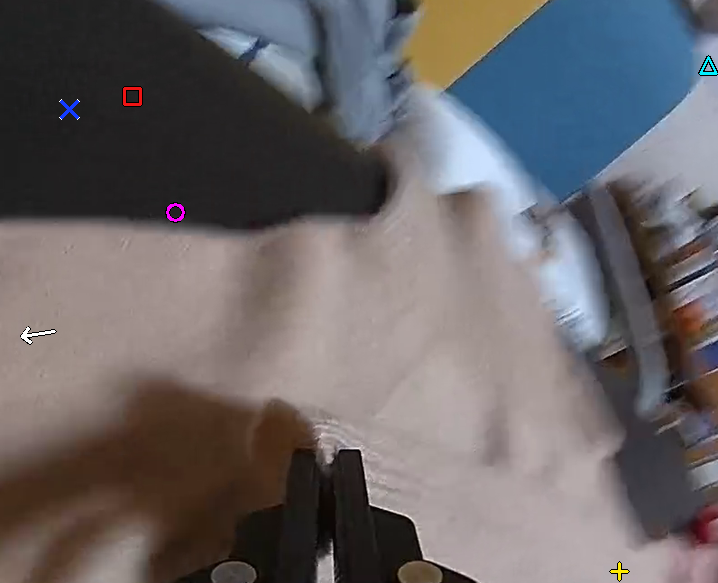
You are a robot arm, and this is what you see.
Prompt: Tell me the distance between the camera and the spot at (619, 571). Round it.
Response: 35 centimeters.

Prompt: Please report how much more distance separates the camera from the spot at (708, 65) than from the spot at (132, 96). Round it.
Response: 94 centimeters.

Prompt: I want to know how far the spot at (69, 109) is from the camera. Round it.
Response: 17 centimeters.

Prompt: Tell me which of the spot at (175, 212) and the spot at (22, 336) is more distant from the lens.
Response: The spot at (175, 212).

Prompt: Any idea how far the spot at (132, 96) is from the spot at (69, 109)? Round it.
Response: 3 centimeters.

